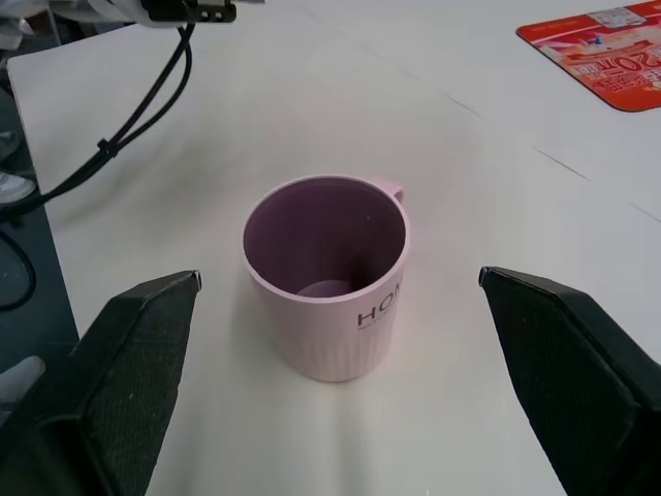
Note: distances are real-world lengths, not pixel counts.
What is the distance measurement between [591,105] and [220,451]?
448mm

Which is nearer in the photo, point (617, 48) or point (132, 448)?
point (132, 448)

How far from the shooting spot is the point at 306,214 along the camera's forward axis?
0.226 meters

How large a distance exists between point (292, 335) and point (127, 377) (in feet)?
0.461

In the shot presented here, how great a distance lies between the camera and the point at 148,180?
1.211 feet

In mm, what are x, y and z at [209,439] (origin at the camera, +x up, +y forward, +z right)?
(-107, 226, -64)

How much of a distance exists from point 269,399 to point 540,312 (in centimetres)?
19.2

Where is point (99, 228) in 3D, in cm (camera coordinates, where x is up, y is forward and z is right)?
(1.6, 33.6, -18.6)

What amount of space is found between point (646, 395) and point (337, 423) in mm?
192

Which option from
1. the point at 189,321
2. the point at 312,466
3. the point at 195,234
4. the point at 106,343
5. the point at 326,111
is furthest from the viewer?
the point at 326,111

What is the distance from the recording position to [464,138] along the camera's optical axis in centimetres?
38.2

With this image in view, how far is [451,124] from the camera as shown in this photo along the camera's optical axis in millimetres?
398

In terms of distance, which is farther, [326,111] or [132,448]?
[326,111]

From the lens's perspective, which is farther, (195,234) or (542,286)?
(195,234)

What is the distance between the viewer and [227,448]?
222 millimetres

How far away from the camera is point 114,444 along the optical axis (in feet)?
0.197

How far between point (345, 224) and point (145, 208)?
0.200 m

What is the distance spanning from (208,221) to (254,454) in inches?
7.27

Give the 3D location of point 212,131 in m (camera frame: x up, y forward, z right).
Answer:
(0.117, 0.409, -0.113)

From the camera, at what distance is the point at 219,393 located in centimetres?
24.2

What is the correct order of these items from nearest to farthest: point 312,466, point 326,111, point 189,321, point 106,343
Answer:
1. point 106,343
2. point 189,321
3. point 312,466
4. point 326,111

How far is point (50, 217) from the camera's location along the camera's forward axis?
34.7cm

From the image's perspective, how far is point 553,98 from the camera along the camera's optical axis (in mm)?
416
